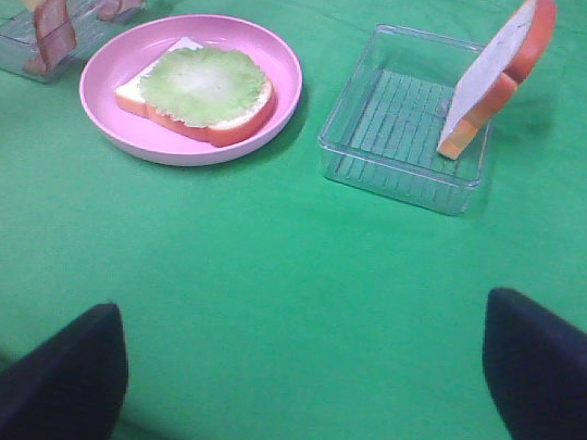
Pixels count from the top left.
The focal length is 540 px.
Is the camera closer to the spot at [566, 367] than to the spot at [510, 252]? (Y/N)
Y

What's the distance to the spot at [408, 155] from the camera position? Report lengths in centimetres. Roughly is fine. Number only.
50

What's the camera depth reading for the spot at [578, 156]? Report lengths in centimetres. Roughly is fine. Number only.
50

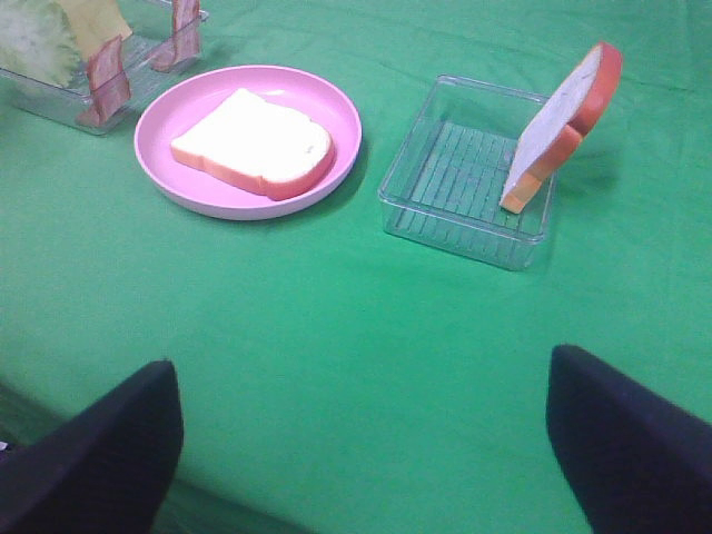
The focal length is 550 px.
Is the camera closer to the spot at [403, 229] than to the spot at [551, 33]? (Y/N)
Y

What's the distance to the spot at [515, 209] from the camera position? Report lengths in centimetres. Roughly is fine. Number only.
49

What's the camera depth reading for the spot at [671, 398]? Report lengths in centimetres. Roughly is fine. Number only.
39

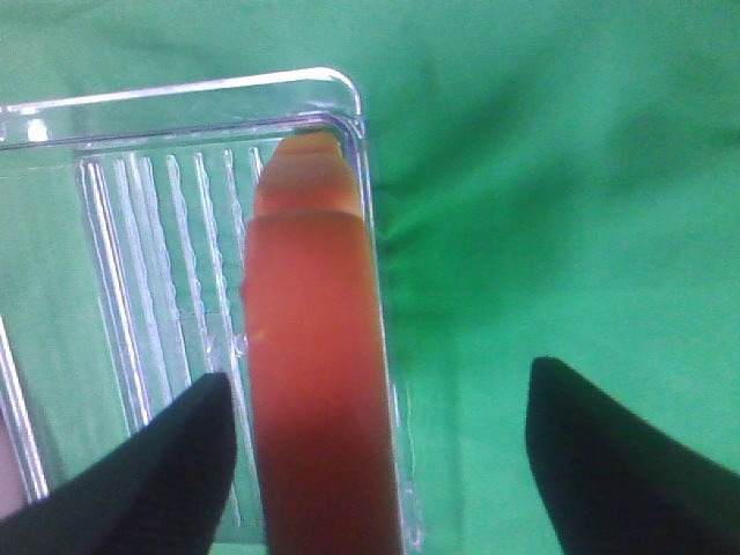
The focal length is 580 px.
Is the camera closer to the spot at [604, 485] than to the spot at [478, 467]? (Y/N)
Y

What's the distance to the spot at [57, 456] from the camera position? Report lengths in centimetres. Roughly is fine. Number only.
27

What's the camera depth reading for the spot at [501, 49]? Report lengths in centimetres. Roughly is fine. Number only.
19

